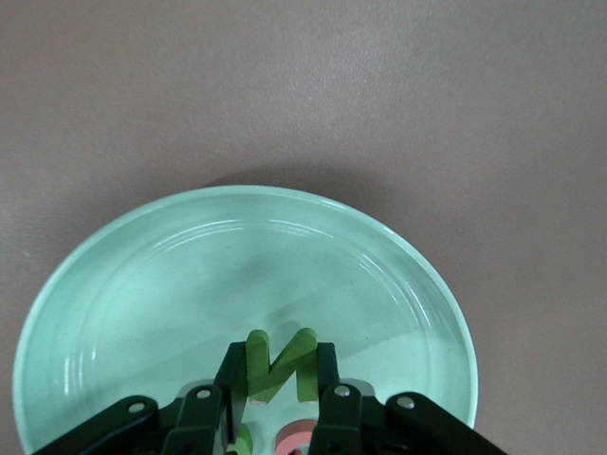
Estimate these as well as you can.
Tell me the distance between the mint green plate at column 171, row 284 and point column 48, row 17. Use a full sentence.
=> distance from the mint green plate at column 171, row 284 to point column 48, row 17 is roughly 12.0 centimetres
